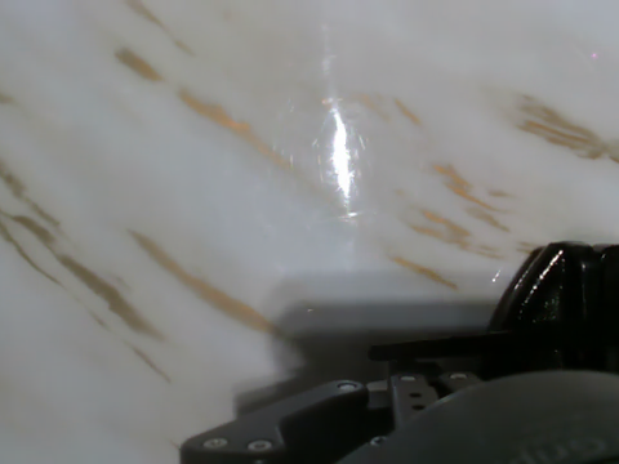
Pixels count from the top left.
Looking through the camera, the clamp at x=562, y=303 is about 8.2in away.
Looking through the camera, the spot at x=461, y=222 is about 9.1in away.
From the viewpoint of this photo, the spot at x=142, y=161 is 9.1in away.
